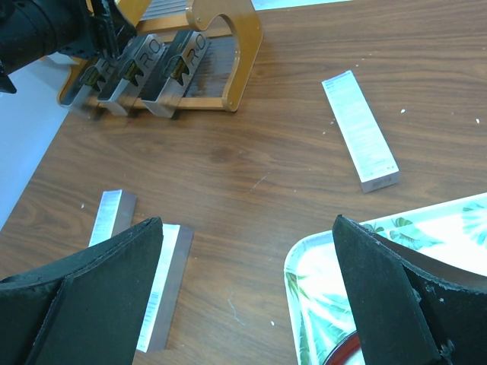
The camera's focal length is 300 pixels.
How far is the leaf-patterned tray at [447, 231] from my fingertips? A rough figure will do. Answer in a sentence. The Euclidean distance from the gripper fingertips to the leaf-patterned tray is 283 mm.
